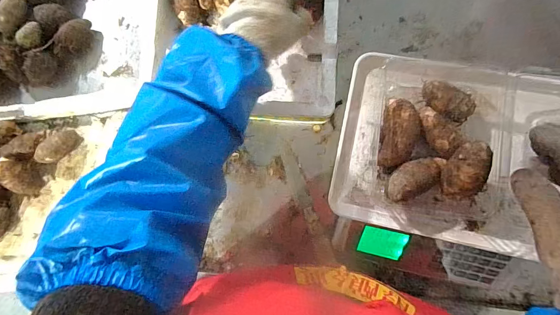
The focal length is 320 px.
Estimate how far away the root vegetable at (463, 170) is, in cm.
34.8
